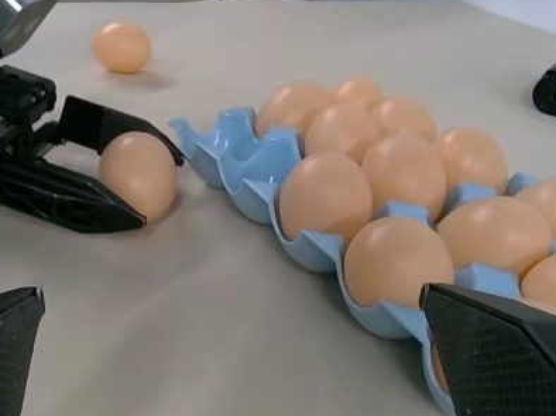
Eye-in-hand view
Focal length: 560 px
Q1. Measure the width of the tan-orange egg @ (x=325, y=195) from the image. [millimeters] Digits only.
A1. 40

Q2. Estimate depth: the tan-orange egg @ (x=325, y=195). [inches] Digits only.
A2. 9.4

